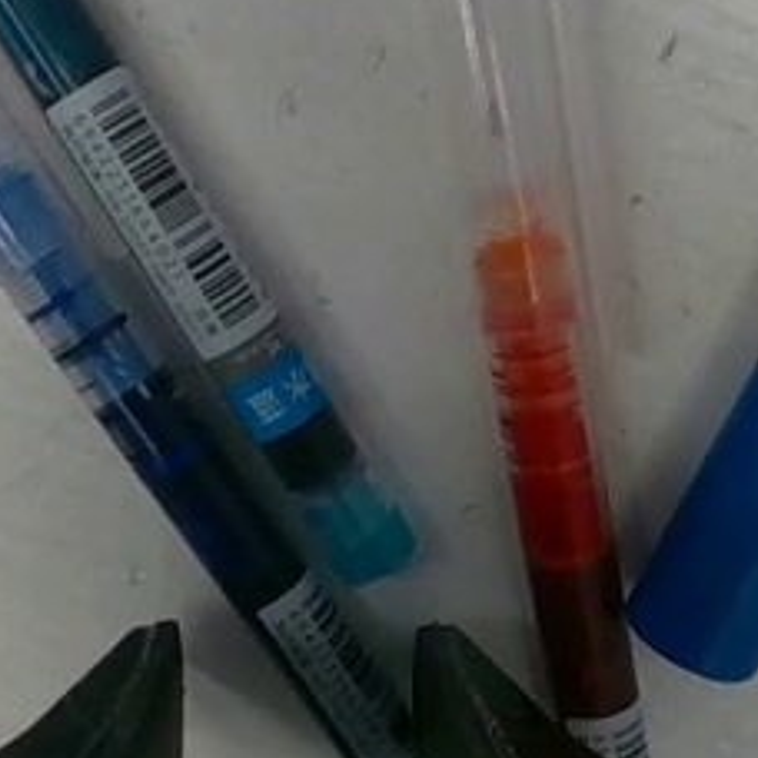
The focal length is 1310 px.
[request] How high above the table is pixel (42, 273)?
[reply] Its height is 0.0 cm.
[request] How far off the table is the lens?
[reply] It's 13.4 cm up.
